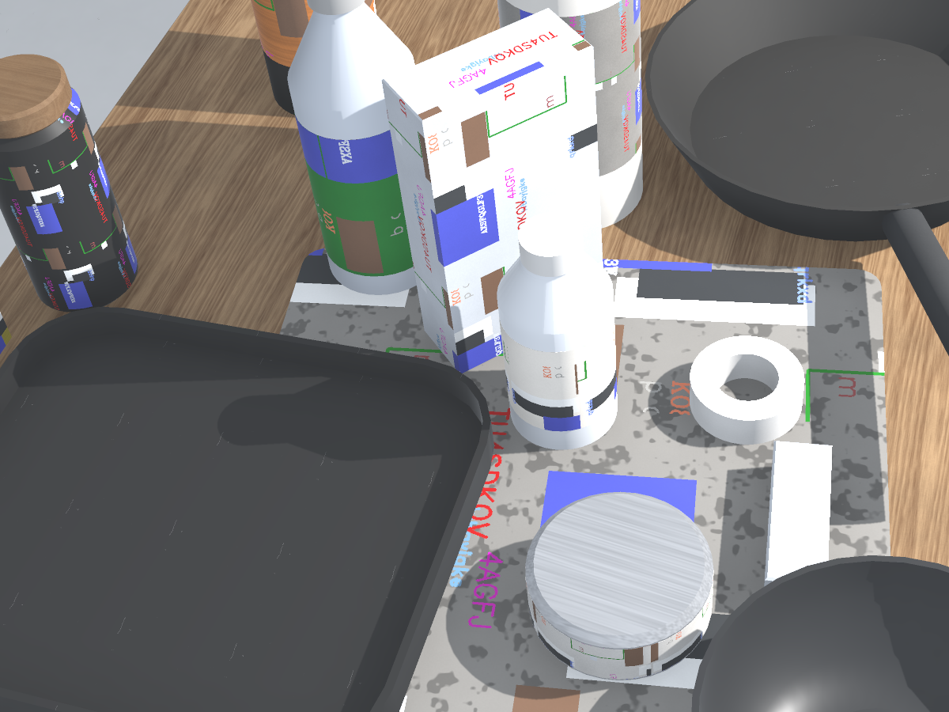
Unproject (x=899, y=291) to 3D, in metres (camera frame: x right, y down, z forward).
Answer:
(0.232, -0.035, 0.830)

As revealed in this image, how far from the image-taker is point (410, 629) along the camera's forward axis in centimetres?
68.9

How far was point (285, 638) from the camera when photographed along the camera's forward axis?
71.2 cm

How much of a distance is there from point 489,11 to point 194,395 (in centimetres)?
37.5

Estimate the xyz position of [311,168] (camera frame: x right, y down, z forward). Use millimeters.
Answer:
(-87, -100, 814)

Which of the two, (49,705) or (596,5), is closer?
(49,705)

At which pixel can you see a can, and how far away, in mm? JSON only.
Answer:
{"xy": [620, 585], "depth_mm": 676}

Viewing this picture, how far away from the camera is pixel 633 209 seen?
89.3 cm

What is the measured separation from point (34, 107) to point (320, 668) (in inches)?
12.59

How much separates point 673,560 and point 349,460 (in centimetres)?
18.6

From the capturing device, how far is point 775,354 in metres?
0.781

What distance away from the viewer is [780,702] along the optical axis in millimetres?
658

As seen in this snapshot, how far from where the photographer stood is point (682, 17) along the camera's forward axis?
3.099 feet

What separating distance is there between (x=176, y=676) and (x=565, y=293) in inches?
9.98

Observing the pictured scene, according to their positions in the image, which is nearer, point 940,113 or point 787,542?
point 787,542

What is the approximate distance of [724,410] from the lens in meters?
0.759

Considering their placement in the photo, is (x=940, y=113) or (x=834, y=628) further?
(x=940, y=113)

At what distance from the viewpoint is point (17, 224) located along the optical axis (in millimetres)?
825
